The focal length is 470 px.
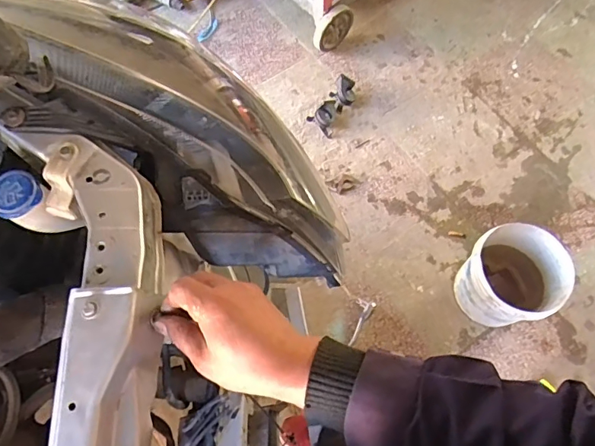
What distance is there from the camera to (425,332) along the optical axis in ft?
4.875

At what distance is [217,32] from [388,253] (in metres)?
1.173

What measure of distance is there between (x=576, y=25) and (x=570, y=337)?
139.6cm

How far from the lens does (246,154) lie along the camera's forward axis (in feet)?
1.847

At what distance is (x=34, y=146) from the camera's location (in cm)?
50.7

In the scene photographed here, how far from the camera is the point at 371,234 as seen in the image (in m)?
1.592

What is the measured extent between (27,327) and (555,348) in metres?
1.450

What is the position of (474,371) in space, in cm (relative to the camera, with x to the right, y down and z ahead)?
(14.1, 11.8, 37.4)

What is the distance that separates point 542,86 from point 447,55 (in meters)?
0.393

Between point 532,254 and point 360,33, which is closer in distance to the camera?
point 532,254

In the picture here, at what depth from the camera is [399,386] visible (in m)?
0.373

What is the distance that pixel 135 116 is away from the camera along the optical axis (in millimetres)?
542

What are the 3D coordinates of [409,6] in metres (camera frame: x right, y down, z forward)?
(0.486, -0.938, 2.034)

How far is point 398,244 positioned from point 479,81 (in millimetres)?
812

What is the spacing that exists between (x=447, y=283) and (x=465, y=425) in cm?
123.8

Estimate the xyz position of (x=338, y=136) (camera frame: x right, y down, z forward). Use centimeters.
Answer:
(15.4, -32.0, 174.2)

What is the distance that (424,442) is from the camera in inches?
14.23

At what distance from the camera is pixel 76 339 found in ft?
1.378

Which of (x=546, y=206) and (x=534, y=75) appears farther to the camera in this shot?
(x=534, y=75)

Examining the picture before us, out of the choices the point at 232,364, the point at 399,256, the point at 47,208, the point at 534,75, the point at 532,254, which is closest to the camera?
the point at 232,364

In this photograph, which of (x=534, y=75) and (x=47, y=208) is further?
(x=534, y=75)

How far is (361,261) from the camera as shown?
156.0 centimetres

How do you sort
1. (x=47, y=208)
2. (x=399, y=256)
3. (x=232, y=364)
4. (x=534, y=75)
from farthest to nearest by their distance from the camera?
(x=534, y=75) → (x=399, y=256) → (x=47, y=208) → (x=232, y=364)
